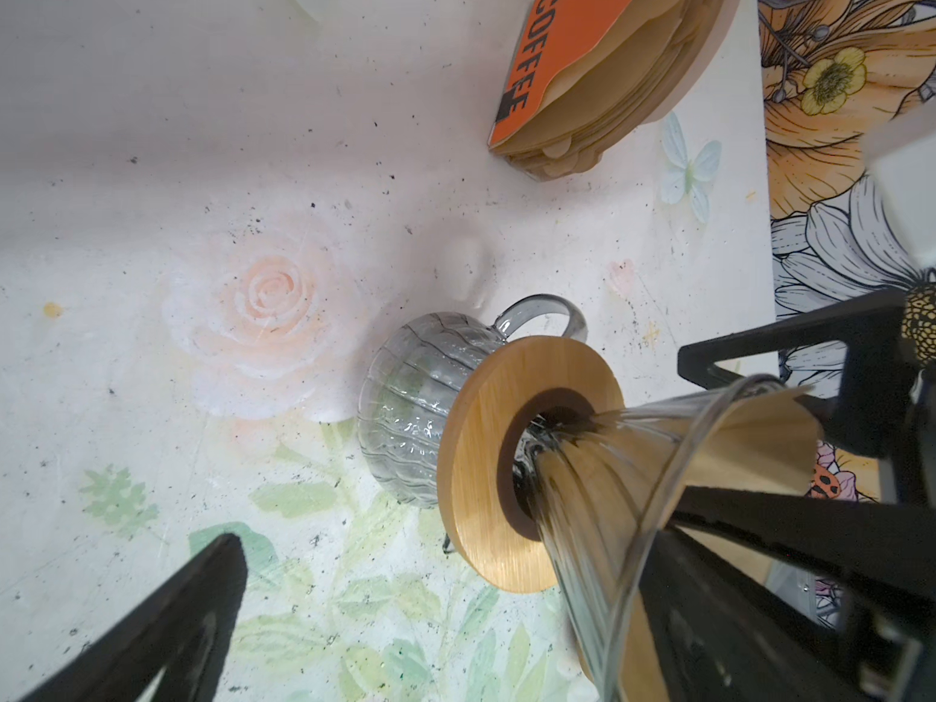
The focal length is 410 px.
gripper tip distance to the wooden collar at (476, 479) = 5.9cm
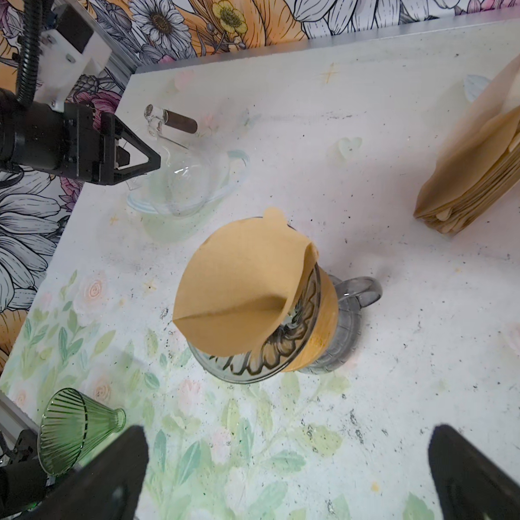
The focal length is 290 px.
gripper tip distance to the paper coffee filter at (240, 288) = 15.9cm
